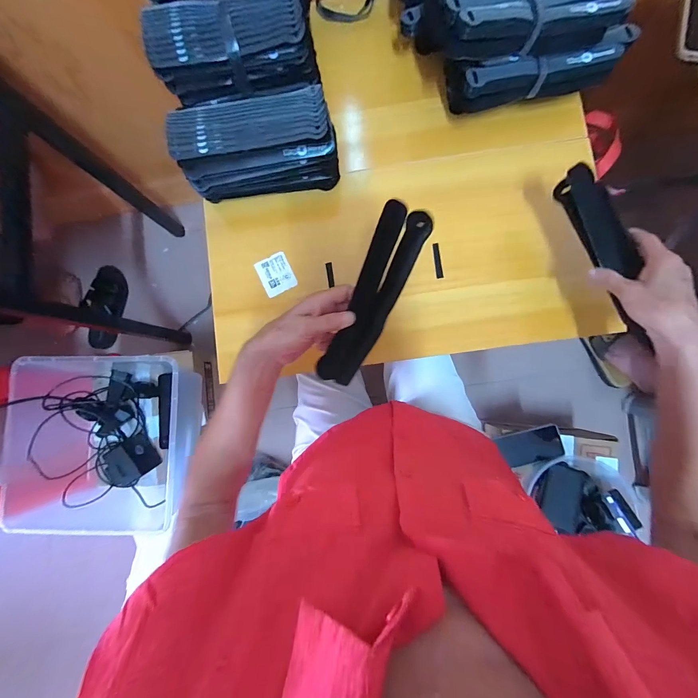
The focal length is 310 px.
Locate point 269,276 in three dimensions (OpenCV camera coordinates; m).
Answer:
(-0.121, -0.111, 0.481)

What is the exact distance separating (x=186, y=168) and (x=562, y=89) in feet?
1.71

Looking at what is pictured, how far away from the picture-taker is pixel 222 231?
0.49 metres

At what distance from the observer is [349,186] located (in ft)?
1.72

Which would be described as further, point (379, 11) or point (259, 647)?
point (379, 11)

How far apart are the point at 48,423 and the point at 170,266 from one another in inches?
24.82

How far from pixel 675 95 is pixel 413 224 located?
0.74 meters

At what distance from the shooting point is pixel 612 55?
40.3 centimetres

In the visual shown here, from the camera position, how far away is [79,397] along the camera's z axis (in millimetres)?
646

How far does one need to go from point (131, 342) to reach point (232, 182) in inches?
32.74

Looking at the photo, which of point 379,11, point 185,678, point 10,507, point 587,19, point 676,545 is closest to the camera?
point 185,678

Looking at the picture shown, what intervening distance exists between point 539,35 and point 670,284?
13.15 inches

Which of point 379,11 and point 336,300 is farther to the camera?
point 379,11

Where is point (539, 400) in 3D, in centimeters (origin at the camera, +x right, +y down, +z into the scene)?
(56.5, 15.4, 93.6)

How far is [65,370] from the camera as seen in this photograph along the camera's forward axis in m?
0.61

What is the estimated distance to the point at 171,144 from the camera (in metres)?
0.40

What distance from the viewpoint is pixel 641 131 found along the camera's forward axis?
679 millimetres

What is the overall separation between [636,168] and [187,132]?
0.92 meters

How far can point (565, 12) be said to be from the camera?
370mm

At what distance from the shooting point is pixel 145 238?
1.04 metres

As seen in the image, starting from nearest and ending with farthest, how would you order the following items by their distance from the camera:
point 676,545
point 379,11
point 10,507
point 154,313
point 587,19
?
point 676,545, point 587,19, point 379,11, point 10,507, point 154,313

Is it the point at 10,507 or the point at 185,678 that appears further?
the point at 10,507

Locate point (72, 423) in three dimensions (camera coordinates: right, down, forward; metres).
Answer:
(-0.544, 0.147, 0.620)
